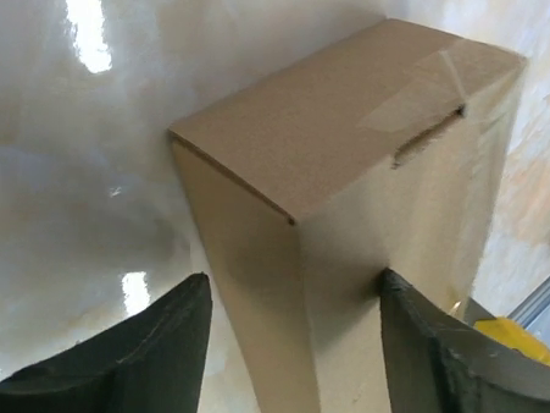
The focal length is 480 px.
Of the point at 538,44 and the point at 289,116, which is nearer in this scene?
the point at 289,116

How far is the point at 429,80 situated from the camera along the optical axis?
127 mm

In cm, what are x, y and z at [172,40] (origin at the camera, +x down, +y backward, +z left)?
(-3.9, -11.5, 2.4)

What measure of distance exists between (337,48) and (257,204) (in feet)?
0.230

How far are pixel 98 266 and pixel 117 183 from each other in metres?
0.025

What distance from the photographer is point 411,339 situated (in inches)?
4.03

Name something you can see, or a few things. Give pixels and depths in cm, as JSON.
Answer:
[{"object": "box", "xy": [344, 198], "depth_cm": 10.3}]

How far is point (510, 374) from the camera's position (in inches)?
2.76

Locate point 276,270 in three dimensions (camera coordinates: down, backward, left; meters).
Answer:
(0.016, -0.117, 0.000)

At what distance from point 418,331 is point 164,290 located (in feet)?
0.280

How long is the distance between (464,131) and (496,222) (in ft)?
0.849

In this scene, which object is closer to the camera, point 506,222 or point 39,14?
point 39,14

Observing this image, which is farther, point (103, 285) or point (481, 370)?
point (103, 285)

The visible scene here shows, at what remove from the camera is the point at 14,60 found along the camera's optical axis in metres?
0.095

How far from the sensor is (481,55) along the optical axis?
0.133 metres

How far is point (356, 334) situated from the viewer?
14.4 cm

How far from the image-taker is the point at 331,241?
10.8 centimetres

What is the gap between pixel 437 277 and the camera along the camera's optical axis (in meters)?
0.169
